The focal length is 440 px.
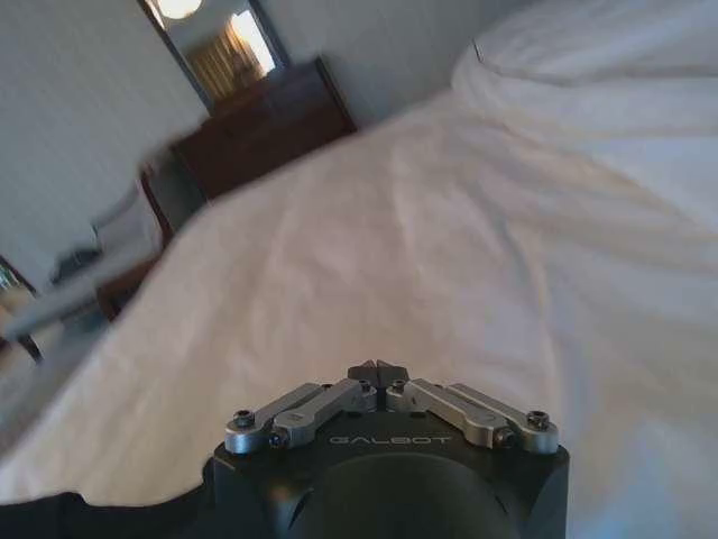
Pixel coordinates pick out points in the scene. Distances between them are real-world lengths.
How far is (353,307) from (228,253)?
51.4 centimetres

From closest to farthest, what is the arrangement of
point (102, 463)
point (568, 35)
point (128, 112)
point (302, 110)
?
point (102, 463)
point (568, 35)
point (302, 110)
point (128, 112)

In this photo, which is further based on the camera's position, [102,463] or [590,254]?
[102,463]

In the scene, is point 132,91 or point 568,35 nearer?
point 568,35

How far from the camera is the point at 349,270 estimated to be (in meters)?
0.660

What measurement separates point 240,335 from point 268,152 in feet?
7.693

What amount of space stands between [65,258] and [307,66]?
240.0 cm

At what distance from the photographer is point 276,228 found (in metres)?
0.984

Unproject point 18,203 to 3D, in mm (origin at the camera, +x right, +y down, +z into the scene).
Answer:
(-2598, -526, 3392)

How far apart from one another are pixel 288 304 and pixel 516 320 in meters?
0.354

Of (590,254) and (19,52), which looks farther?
(19,52)

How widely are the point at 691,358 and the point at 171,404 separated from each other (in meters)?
0.563

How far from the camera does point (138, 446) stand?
538 millimetres

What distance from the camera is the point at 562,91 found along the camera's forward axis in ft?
2.053

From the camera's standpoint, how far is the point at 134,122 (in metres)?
3.136

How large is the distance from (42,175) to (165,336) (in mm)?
3316

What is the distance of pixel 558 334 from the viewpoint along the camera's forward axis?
0.382 m

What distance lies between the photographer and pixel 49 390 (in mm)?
2657

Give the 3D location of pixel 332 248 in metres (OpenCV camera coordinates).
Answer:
(-0.036, -0.039, 0.750)

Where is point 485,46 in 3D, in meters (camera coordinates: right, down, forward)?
(0.348, -0.597, 1.163)

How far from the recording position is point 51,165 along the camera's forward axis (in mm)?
3261

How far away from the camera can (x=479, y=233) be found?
21.47 inches

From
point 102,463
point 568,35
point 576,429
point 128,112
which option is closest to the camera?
point 576,429
